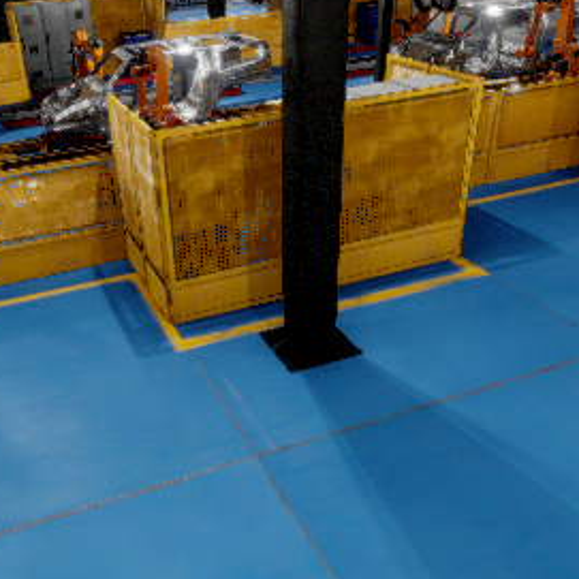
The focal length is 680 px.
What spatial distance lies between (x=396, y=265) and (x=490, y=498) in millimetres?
3993

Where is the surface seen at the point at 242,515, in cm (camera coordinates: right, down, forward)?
(-39, 181, 533)

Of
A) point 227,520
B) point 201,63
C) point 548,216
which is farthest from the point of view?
point 201,63

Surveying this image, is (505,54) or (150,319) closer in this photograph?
(150,319)

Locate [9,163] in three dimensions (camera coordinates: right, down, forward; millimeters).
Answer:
(-5485, -2424, 12873)

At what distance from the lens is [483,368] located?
7157 millimetres

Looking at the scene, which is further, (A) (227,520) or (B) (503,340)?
(B) (503,340)

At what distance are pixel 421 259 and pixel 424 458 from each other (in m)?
3.75

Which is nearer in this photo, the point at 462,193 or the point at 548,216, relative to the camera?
the point at 462,193

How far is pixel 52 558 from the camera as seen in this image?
489 centimetres

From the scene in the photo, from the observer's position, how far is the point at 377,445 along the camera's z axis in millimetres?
6097

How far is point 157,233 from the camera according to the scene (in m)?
7.62

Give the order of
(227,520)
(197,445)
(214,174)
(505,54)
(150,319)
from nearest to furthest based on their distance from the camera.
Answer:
1. (227,520)
2. (197,445)
3. (214,174)
4. (150,319)
5. (505,54)

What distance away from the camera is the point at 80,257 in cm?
915

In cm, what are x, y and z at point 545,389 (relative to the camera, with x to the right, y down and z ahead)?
(240, 99, 686)

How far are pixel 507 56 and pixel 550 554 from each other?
15152 millimetres

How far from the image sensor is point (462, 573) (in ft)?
16.1

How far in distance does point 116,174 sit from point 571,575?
267 inches

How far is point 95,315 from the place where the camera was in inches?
318

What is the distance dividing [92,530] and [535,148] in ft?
31.9

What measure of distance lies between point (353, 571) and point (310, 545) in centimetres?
37

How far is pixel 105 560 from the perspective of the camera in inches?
192

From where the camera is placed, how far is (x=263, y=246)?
316 inches
